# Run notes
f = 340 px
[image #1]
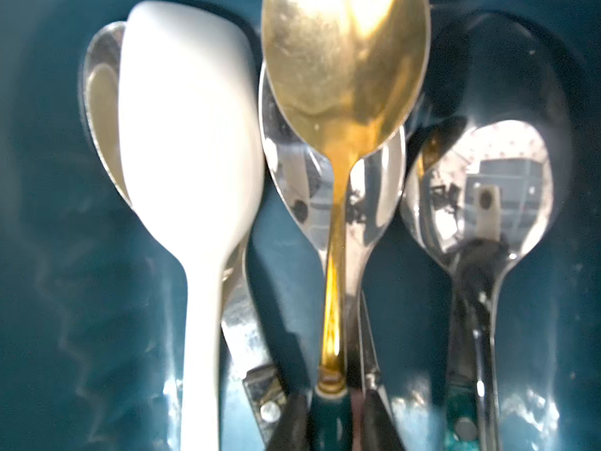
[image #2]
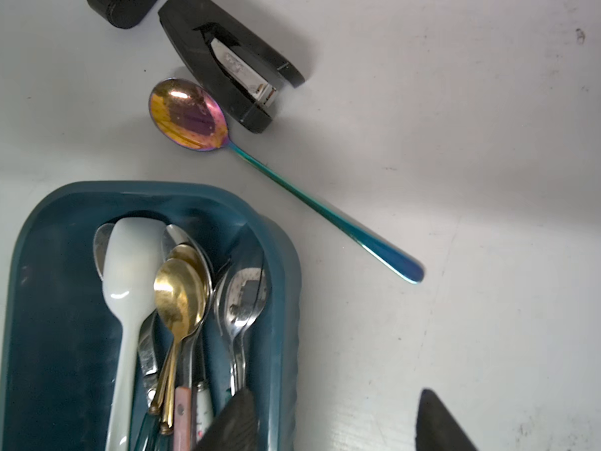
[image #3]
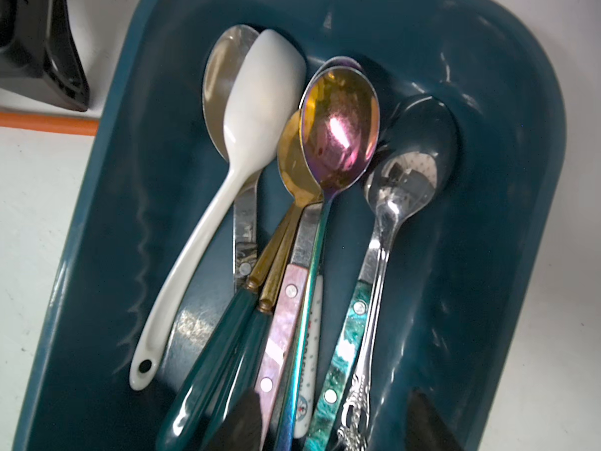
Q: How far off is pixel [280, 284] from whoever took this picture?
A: 7.0 inches
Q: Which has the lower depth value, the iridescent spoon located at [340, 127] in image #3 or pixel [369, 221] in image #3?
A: the iridescent spoon located at [340, 127] in image #3
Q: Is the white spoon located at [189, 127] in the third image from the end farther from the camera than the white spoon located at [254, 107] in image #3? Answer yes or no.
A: no
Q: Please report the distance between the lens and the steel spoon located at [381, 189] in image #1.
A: 3.4 inches
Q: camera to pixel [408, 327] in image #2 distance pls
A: 7.8 inches
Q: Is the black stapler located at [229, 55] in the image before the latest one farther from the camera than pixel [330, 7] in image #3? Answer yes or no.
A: yes
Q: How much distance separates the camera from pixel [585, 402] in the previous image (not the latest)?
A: 6.7 inches
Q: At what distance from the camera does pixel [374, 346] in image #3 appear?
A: 7.3 inches
